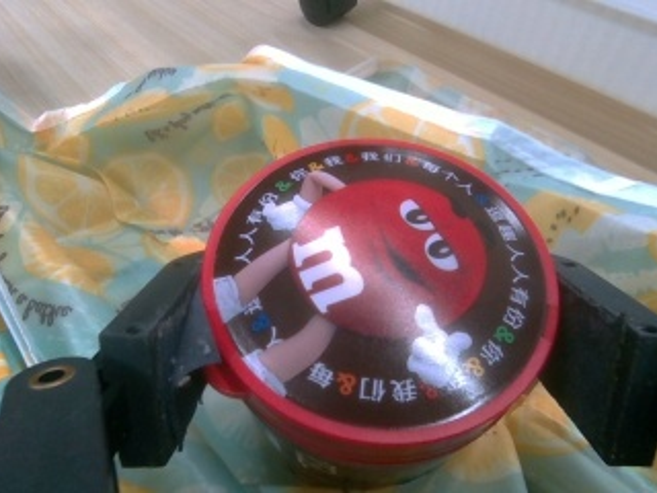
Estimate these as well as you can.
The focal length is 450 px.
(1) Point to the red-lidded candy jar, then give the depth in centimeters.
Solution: [378, 294], 7.5 centimetres
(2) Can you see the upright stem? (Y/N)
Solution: N
